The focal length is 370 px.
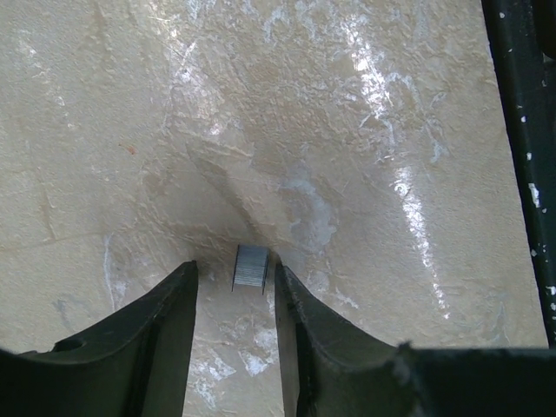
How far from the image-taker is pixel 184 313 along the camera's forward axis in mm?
114

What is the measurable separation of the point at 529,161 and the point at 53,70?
0.176 metres

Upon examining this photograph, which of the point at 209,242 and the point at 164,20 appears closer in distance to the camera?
the point at 164,20

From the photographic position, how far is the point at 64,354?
0.197 ft

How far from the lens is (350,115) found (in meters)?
0.138

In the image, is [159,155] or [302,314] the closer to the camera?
[302,314]

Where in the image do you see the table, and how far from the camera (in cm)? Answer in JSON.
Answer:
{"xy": [56, 130], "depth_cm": 13.2}

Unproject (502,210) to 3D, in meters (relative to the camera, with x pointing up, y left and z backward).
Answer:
(-0.001, -0.088, -0.151)

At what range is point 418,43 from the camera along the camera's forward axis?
0.435 ft

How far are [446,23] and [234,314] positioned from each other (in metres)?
0.135

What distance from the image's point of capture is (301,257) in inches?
5.93

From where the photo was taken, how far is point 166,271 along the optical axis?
0.149 m

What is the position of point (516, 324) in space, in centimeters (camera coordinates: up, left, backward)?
(-5.0, -10.2, -16.5)

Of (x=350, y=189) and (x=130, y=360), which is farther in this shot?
(x=350, y=189)

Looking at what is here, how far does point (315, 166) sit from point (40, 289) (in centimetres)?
12.3

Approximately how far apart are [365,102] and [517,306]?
0.359ft

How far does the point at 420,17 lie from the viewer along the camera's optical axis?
13.1cm

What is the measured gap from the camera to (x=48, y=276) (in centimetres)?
14.6
